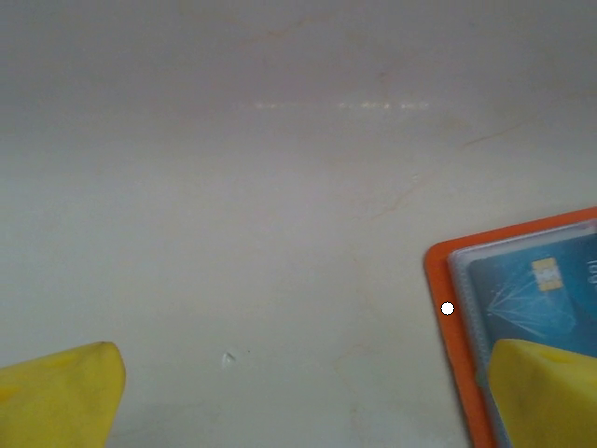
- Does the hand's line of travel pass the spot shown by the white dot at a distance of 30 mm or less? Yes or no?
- No
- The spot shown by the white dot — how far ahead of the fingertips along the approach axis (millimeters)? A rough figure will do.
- Approx. 42 mm
